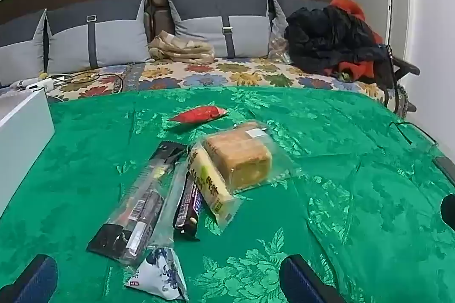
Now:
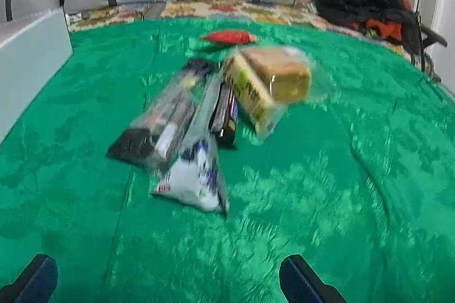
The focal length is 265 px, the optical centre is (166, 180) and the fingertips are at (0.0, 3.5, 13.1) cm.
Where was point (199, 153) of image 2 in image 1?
[160, 259]
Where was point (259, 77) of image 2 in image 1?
[218, 171]
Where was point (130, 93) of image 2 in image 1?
[106, 183]
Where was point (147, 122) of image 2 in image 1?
[121, 218]
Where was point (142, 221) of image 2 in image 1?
out of view
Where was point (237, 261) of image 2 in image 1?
out of view
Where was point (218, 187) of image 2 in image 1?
[177, 284]
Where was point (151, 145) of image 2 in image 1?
[124, 242]
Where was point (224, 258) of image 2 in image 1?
out of view
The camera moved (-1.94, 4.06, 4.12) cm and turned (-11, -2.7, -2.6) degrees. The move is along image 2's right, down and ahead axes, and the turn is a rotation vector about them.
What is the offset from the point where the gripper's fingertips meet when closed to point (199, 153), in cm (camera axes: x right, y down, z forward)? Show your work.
Match in image 1: (160, 259)
Lens distortion: small
Corrected for the turn = (160, 259) rotated by (11, 2.7, 2.6) degrees = (170, 206)
Shift in y = 206 − 153 = 53 px
Pixels from centre = 206 − 180 = 26 px
Depth = (focal length × move down − pixels from centre × move ahead) / shift = (265 × 4.06 − 26 × 4.12) / 53 = (1075.9 − 107.12) / 53 = 968.78 / 53 = 18.3 cm
Right of the camera = (x − centre x) × depth / focal length = (199 − 166) × 18.3 / 265 = 2.3 cm
Down from the camera = (y − centre y) × depth / focal length = (153 − 180) × 18.3 / 265 = -1.9 cm
From the fingertips = (right, down, depth) − fingertips = (2.3, -1.9, 18.3) − (0.0, 3.5, 13.1) = (2.3, -5.4, 5.2) cm
Between the fingers? no
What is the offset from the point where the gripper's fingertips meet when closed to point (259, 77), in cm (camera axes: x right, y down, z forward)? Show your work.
Match in image 1: (218, 171)
Lens distortion: too large to triangulate
Depth ≈ 24.2 cm
Right of the camera ≈ 9.4 cm
Down from the camera ≈ -10.4 cm
From the fingertips = (right, down, depth) − fingertips = (9.4, -10.4, 24.2) − (0.0, 3.5, 13.1) = (9.4, -13.9, 11.1) cm
Between the fingers? no
